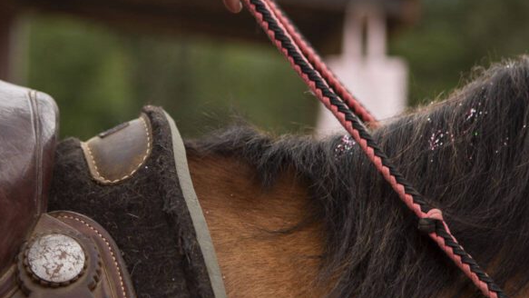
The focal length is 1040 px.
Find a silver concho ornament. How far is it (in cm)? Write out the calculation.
Position in the image: (55, 259)
Endpoints: (24, 257), (85, 261)
Size in the image = √((85 − 24)² + (261 − 257)²) = 61 px
True size ≈ 4.5 cm
Depth = focal length × true size / size in the image = 1040 × 4.5 / 61 = 76.7 cm
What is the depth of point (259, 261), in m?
0.83
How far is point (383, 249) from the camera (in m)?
0.82
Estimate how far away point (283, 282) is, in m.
0.82
